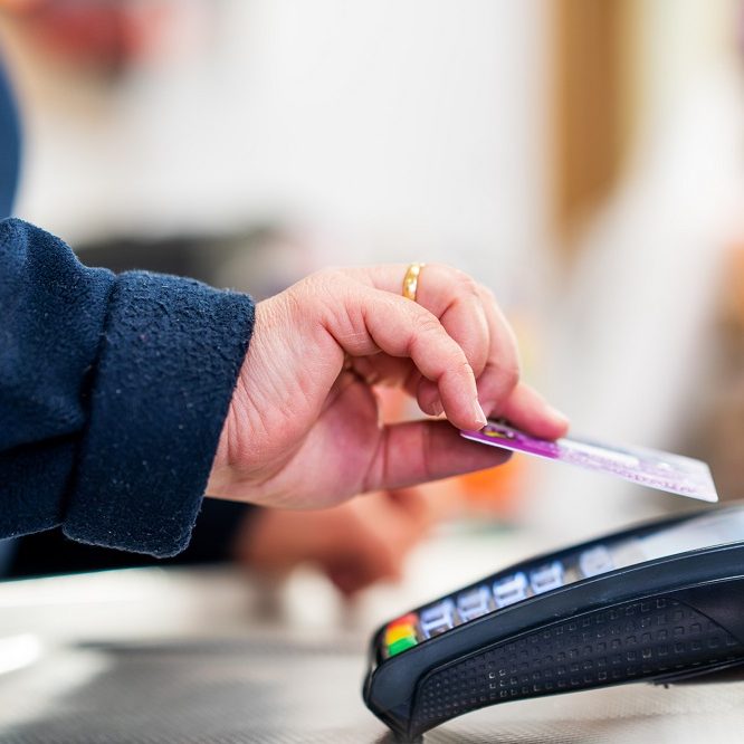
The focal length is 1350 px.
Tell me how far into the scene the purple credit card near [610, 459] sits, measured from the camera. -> 433 millimeters.
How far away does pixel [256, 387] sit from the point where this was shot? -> 419 millimeters.
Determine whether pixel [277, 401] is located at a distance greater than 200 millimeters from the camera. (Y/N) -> Y.
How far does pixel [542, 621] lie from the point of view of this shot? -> 387 millimeters.
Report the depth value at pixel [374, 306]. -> 424 millimeters.
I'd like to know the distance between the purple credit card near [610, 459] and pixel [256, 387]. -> 116 millimeters.
